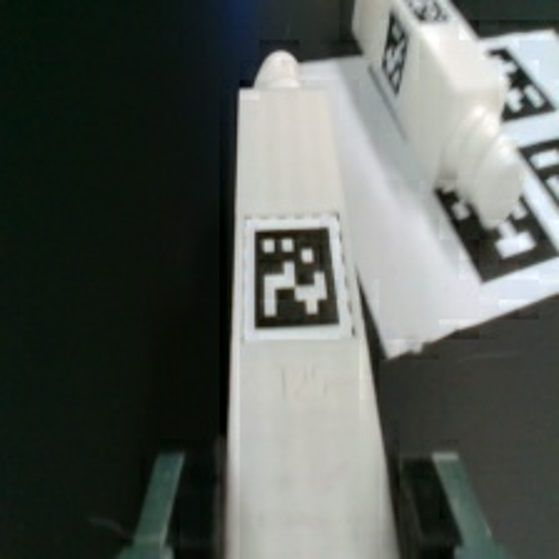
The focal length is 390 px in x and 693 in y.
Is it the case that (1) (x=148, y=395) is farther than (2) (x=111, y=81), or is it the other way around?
(2) (x=111, y=81)

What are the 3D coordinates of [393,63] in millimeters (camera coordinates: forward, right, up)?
(221, 61, 67)

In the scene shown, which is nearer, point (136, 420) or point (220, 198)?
point (136, 420)

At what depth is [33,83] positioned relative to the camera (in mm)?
208

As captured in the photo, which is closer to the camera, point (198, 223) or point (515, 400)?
point (515, 400)

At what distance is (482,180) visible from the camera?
0.175m

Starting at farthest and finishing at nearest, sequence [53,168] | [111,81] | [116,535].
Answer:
[111,81] → [53,168] → [116,535]

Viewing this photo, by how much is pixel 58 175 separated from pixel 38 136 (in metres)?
0.023

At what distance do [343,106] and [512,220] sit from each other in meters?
0.092

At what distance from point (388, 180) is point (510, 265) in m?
0.058

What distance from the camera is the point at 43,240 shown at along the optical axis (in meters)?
0.160

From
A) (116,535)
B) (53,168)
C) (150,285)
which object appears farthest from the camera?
(53,168)

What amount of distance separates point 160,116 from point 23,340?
0.093 metres

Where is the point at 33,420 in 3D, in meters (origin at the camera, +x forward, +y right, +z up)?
(0.126, -0.080, -0.026)

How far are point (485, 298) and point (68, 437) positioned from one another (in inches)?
6.30

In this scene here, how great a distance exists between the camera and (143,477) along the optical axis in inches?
4.75

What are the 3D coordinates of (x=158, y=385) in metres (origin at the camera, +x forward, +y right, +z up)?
(0.135, -0.043, -0.021)

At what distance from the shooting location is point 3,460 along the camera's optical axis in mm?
119

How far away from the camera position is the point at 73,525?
0.113m

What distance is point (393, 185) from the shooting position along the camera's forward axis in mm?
195

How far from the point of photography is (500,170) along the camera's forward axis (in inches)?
6.74

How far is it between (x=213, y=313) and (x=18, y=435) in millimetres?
65

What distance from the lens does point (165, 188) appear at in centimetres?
18.0
